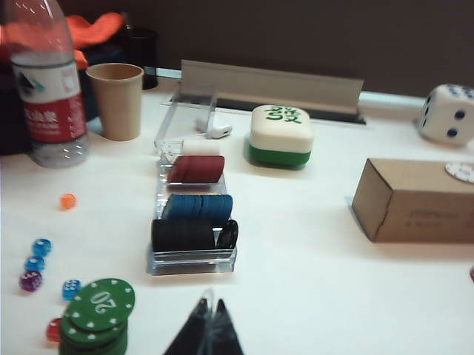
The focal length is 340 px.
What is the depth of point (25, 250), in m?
0.300
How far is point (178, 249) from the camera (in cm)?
28.1
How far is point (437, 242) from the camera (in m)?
0.361
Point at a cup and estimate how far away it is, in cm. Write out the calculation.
Location: (118, 100)
Opposite edges: (115, 63), (115, 140)
Span in pixels = 140 − 63 = 77 px
True span ≈ 10.9 cm
Depth = focal length × true span / span in pixels = 340 × 10.9 / 77 = 48.1 cm
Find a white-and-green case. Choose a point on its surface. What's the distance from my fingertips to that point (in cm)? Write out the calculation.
Where the fingertips would meet: pixel (210, 313), depth ≈ 9.5 cm
White-and-green case: pixel (280, 135), depth ≈ 43.3 cm
Forward = object depth − fingertip depth = 43.3 − 9.5 = 33.8 cm
Right of the fingertips ≈ 5.7 cm
Down from the fingertips ≈ -9.3 cm
Straight-line distance = √(forward² + right² + down²) = √(33.8² + 5.7² + (-9.3)²) = 35.5 cm
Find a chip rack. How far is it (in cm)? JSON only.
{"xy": [193, 221], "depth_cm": 29.7}
